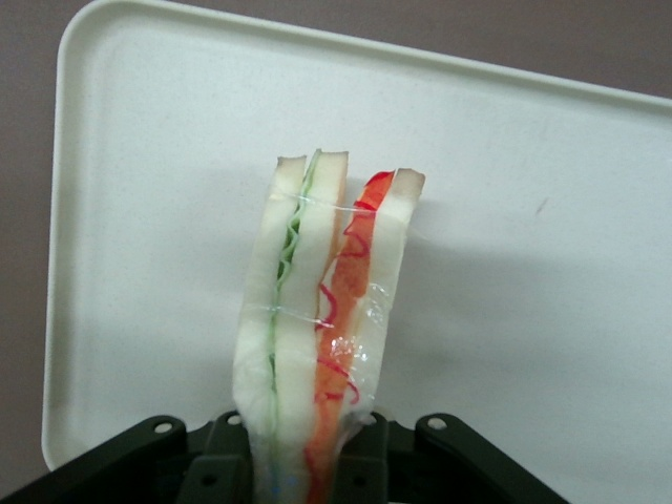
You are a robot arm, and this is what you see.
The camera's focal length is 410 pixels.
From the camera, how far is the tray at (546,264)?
around 0.213 meters
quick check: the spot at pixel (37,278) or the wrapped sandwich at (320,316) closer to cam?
the wrapped sandwich at (320,316)
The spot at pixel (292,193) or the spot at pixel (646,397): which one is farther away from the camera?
the spot at pixel (646,397)
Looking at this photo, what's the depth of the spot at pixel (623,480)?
around 0.237 meters
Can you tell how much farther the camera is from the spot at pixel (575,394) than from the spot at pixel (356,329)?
around 0.112 meters
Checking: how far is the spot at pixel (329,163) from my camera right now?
around 0.131 meters
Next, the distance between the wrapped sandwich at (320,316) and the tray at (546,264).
around 0.150 meters
